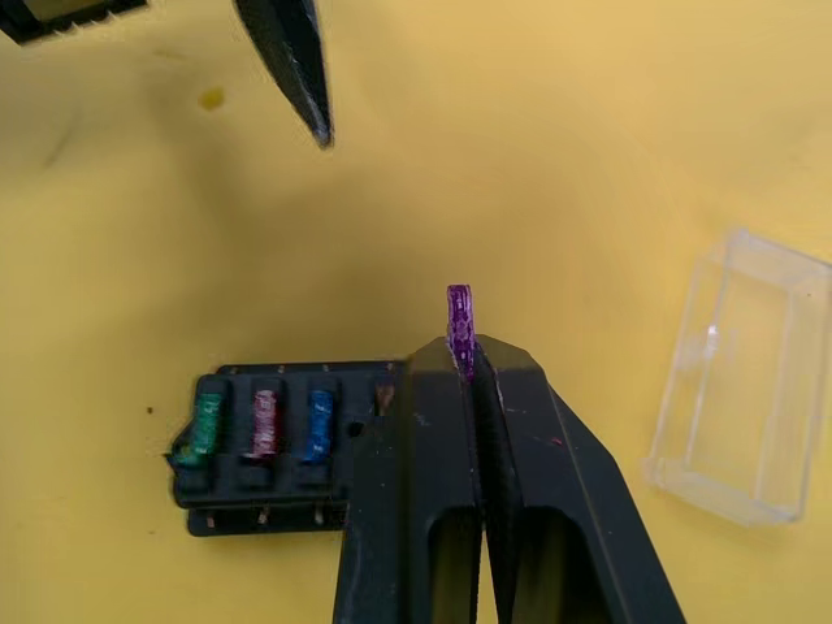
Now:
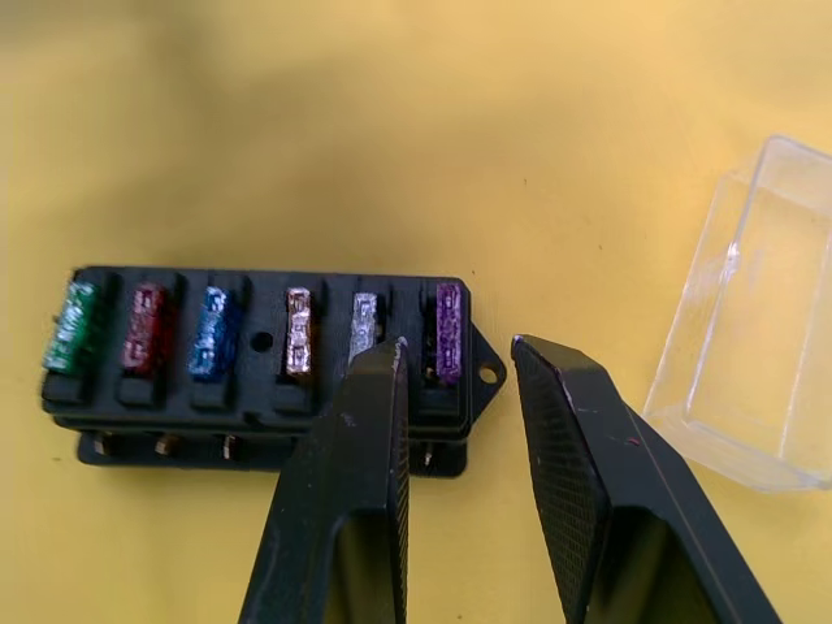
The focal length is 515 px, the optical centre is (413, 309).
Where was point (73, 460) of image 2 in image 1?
[181, 534]
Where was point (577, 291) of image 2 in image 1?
[589, 364]
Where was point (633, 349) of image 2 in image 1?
[638, 411]
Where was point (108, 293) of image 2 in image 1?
[227, 398]
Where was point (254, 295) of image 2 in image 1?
[345, 393]
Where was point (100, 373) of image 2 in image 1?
[219, 463]
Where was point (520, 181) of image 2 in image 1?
[535, 270]
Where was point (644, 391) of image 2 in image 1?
[646, 445]
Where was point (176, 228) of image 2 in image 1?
[251, 324]
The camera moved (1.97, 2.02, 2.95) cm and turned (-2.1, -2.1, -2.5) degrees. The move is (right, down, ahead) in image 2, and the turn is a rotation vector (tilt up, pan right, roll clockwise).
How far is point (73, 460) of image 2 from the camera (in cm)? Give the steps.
Match in image 1: (181, 534)
Lens distortion: small
Without the rotation = (181, 534) rotated by (2.1, 2.1, 2.5) degrees = (198, 499)
Disparity in x = 198 - 73 = 125 px
Pixels from centre = 198 - 413 = -215 px
Depth = (focal length * move right - pixels from centre * move ahead) / disparity = (515 * 1.97 - (-215) * 2.95) / 125 = (1014.55 - (-634.25)) / 125 = 1648.8 / 125 = 13.2 cm
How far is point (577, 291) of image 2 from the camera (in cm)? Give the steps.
Match in image 1: (589, 364)
Lens distortion: small
Without the rotation = (589, 364) rotated by (2.1, 2.1, 2.5) degrees = (607, 354)
Disparity in y = 354 - 291 = 63 px
Pixels from centre = 354 - 309 = 45 px
Depth = (focal length * move down - pixels from centre * move ahead) / disparity = (515 * 2.02 - 45 * 2.95) / 63 = (1040.3 - 132.75) / 63 = 907.55 / 63 = 14.4 cm
